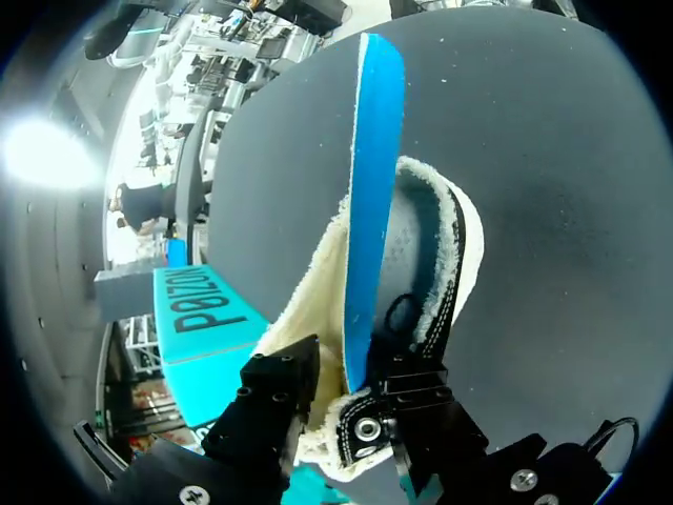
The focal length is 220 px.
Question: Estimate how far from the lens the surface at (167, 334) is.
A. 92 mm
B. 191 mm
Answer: B

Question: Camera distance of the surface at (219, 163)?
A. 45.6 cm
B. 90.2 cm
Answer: A

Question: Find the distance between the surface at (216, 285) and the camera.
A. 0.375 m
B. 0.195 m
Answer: A

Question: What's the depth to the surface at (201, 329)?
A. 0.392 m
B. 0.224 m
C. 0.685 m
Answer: B

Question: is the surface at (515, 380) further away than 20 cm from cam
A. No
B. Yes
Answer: A

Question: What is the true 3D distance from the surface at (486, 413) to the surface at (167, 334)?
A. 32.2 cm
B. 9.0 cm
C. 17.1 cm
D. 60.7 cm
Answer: A

